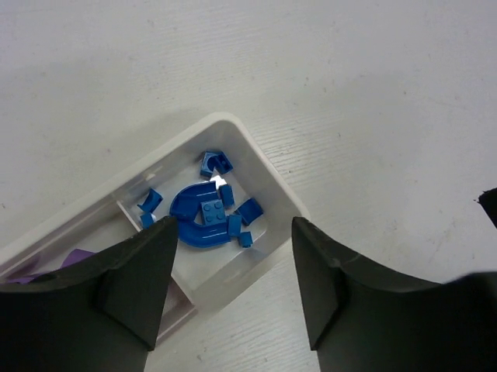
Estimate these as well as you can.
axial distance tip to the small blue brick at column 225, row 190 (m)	0.06
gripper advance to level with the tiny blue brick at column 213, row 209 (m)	0.05
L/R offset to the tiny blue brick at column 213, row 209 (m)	left by 0.02
